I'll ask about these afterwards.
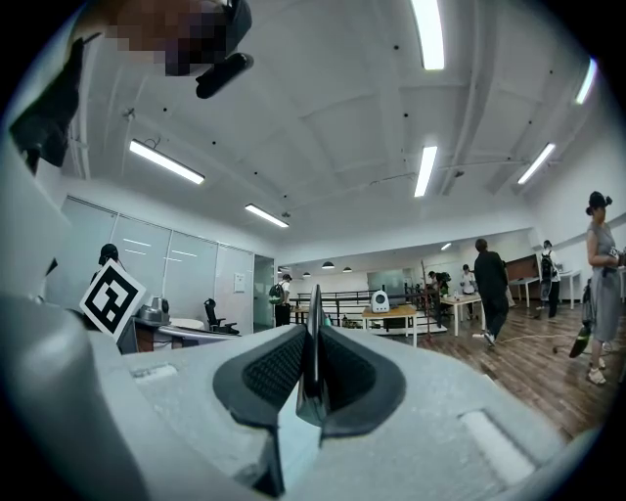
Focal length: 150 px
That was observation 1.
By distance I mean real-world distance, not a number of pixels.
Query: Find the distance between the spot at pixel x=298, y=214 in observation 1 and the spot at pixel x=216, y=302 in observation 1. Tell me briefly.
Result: 11 ft or so.
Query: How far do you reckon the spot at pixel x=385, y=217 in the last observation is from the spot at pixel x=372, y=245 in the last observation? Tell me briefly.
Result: approx 3 ft
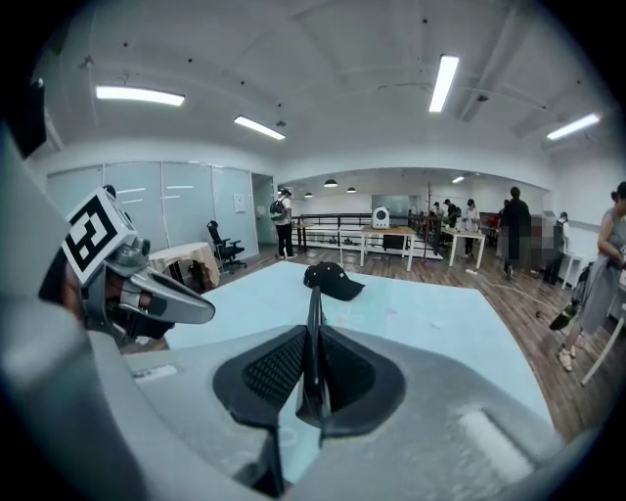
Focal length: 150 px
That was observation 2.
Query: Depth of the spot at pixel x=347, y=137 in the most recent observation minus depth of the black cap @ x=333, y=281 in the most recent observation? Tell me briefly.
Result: It's 9 ft farther away.
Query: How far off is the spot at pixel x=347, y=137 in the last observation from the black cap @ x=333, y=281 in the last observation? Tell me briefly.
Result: Best guess: 13 ft.
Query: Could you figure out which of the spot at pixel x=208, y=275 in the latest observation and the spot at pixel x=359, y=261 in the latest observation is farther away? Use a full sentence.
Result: The more distant is the spot at pixel x=359, y=261 in the latest observation.
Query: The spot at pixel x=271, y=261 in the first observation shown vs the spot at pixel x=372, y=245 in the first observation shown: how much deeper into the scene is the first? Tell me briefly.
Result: Around 3 ft deeper.
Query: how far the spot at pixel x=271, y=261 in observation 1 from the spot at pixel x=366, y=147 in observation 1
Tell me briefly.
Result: About 14 ft, straight-line.
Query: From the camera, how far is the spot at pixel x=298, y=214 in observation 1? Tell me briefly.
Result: Depth: 15 ft.
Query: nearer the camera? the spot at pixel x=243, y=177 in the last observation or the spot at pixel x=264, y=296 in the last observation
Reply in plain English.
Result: The spot at pixel x=264, y=296 in the last observation, by the look of it.
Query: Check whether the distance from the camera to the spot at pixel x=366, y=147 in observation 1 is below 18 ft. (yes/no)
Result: yes
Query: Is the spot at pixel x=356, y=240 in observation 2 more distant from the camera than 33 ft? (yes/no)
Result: no
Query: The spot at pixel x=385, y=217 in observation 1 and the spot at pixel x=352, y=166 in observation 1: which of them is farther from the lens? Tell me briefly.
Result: I think the spot at pixel x=385, y=217 in observation 1.
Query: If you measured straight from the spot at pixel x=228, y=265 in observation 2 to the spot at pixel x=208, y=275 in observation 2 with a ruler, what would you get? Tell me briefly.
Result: That's roughly 3 ft.
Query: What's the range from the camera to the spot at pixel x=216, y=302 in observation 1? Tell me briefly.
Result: About 9 ft from the camera.
